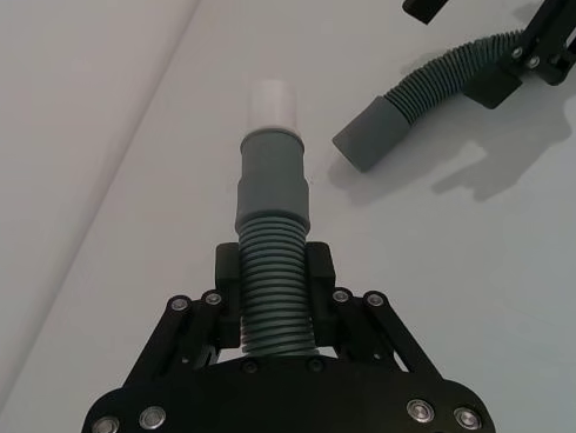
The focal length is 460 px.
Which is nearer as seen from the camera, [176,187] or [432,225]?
[432,225]

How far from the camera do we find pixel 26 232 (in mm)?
427

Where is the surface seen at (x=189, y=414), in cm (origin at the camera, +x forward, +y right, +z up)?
(9.1, -1.9, -3.9)

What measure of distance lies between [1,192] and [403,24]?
0.38 meters

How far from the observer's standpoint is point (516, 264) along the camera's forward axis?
235 millimetres

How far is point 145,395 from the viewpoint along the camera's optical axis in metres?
0.09

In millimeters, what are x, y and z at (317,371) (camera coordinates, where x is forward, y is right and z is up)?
(104, 6, -34)

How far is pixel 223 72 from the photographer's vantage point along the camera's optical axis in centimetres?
44.8

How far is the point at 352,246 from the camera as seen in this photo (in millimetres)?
278

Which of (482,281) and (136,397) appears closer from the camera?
(136,397)

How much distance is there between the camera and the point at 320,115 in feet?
1.16

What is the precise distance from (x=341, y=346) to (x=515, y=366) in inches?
4.54

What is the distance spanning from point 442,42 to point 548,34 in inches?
5.58

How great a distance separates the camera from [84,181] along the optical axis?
47.7 centimetres

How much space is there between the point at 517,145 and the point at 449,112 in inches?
1.95

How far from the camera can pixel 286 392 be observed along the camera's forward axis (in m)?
0.10

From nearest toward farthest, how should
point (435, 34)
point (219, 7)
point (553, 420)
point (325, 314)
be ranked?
point (325, 314), point (553, 420), point (435, 34), point (219, 7)

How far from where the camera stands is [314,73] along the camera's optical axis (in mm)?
381

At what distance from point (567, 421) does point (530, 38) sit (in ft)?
0.52

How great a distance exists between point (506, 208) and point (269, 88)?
0.15 meters

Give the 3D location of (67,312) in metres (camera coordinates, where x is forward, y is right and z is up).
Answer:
(0.415, -0.204, -0.089)

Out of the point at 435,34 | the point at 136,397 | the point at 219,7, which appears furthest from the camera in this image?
the point at 219,7

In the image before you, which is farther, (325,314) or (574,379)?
(574,379)
